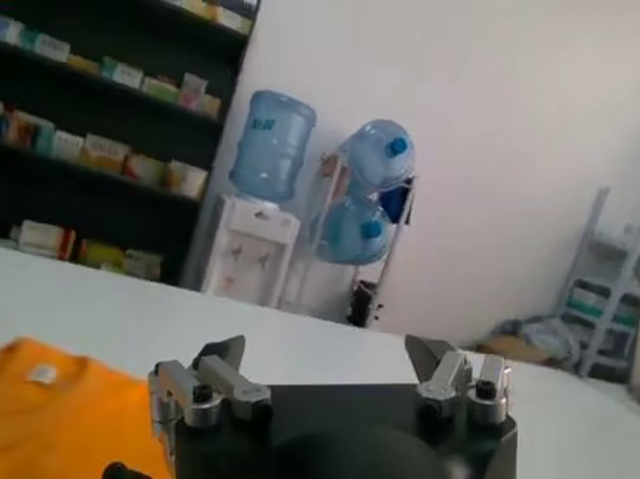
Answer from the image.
<question>How far into the scene is point column 630, row 112, counting from the camera in feet?</question>
<answer>The camera sees point column 630, row 112 at a depth of 8.0 feet.</answer>
<question>Determine whether the orange T-shirt is located at a distance greater than 2 feet from the camera. Yes or no?</question>
<answer>No</answer>
<question>distance between point column 595, row 335 and point column 576, row 177 in feet?</question>
<answer>As the crow flies, point column 595, row 335 to point column 576, row 177 is 2.9 feet.</answer>
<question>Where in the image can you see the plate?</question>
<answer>I'd need a view that shows the plate, and this one doesn't.</answer>
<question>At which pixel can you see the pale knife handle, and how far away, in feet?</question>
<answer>I can't spot any pale knife handle.</answer>
